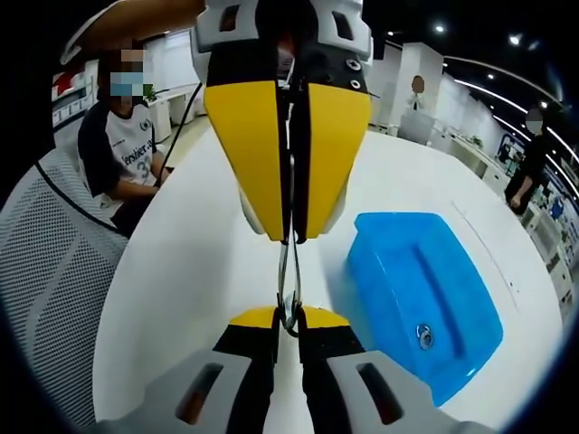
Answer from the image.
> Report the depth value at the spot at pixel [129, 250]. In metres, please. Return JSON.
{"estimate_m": 0.159}
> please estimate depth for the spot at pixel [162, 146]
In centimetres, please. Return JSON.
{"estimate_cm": 75.4}
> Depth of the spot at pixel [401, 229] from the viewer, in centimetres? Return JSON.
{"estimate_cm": 17.8}
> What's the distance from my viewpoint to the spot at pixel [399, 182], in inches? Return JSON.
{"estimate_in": 13.2}
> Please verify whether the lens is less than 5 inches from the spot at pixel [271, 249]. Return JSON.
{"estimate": false}
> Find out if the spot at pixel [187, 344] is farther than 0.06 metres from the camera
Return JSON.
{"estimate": true}
